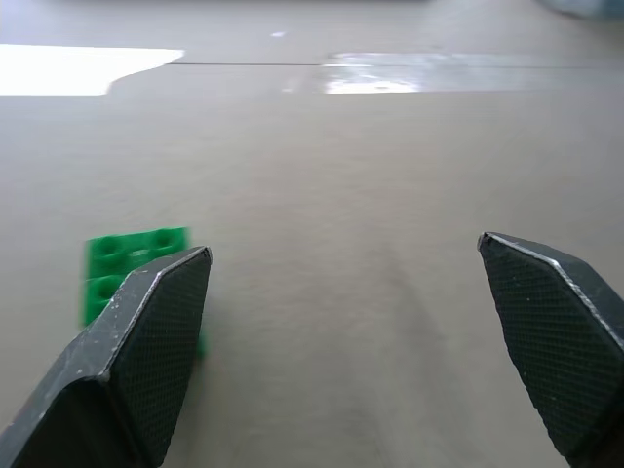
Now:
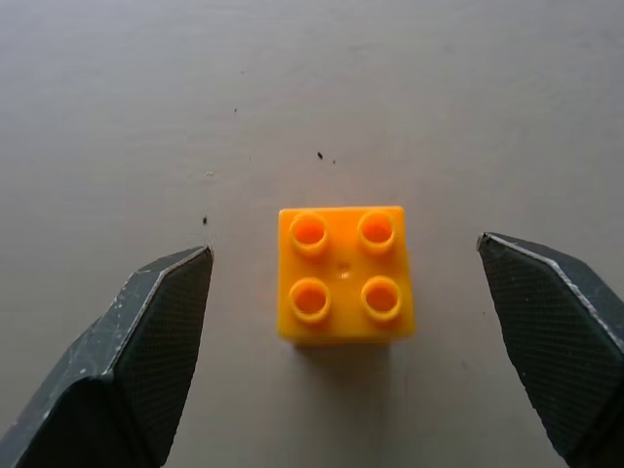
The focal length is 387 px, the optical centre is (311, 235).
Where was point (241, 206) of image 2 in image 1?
out of view
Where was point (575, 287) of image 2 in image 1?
on the gripper
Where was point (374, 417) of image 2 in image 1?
out of view
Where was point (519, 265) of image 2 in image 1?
on the gripper
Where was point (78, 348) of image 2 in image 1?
on the gripper
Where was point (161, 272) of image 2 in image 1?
on the gripper
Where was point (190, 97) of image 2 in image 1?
out of view
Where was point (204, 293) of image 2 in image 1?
on the gripper
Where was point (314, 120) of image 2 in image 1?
out of view
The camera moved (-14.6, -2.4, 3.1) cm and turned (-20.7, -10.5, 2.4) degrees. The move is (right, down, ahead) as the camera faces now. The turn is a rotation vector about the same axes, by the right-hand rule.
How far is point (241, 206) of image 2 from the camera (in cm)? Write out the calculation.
In image 1: out of view, so can't triangulate
Depth: about 13.4 cm
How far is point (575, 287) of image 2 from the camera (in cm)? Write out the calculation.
In image 1: it moves with the camera, so can't triangulate
Depth: about 6.7 cm
